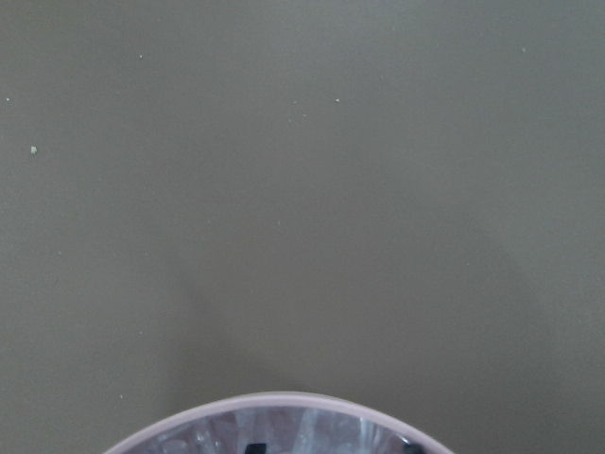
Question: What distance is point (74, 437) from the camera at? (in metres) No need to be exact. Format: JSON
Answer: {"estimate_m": 0.24}

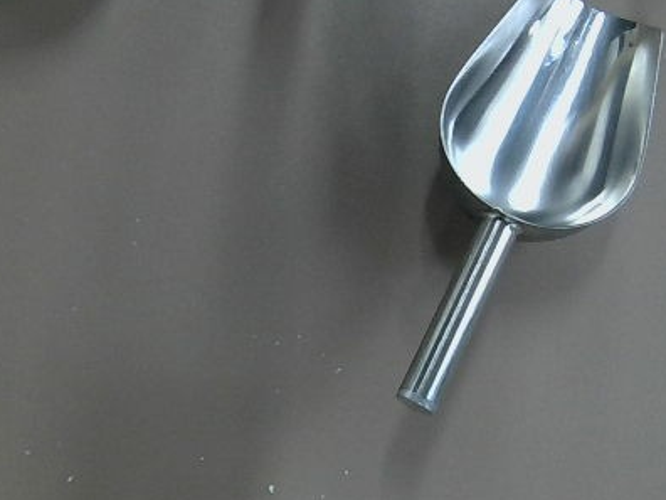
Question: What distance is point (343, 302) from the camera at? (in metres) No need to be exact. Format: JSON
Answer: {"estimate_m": 0.39}

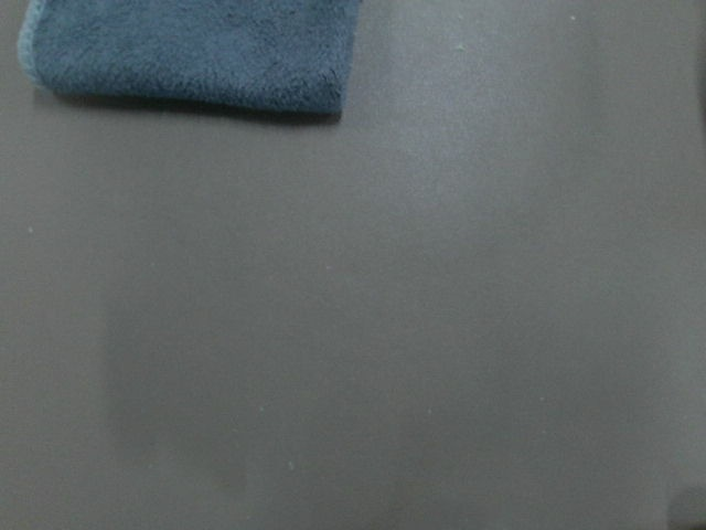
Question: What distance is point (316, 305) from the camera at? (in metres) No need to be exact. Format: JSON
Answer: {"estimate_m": 0.19}

